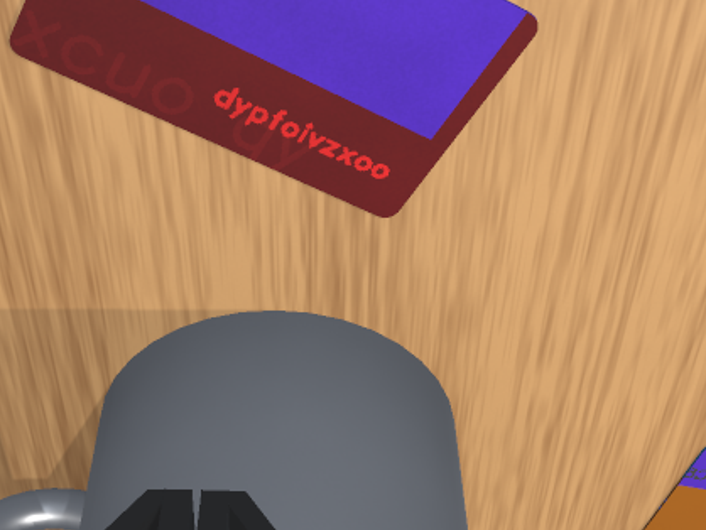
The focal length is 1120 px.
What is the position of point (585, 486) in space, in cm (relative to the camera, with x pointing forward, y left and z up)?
(30.2, -6.2, -5.9)

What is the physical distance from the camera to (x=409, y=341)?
264 millimetres

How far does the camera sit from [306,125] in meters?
0.22

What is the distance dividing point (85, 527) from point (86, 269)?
5.7cm

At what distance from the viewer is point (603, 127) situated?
226 mm

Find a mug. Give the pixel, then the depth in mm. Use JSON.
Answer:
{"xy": [309, 465], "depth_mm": 224}

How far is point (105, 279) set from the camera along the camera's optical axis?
24.9 cm

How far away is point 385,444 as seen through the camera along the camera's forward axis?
23.7 cm

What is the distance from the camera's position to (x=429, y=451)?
24.7 centimetres

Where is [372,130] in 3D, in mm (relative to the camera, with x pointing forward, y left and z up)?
(224, -4, 27)

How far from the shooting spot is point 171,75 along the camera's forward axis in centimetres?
21.4

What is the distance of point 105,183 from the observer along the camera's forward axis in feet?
0.76

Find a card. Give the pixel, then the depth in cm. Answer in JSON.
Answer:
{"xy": [262, 17], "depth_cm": 20.7}
